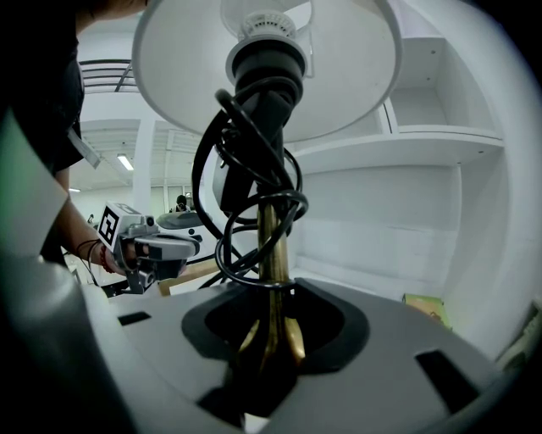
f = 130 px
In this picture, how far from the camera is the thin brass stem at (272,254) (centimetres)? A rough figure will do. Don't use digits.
nine centimetres
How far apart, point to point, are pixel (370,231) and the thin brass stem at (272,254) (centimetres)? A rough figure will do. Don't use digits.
fifty centimetres
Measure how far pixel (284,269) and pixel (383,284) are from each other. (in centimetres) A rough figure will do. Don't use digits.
fifty-five centimetres
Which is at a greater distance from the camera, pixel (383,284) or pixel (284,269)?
pixel (383,284)
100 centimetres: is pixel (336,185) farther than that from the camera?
no
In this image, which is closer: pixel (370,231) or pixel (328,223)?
pixel (370,231)
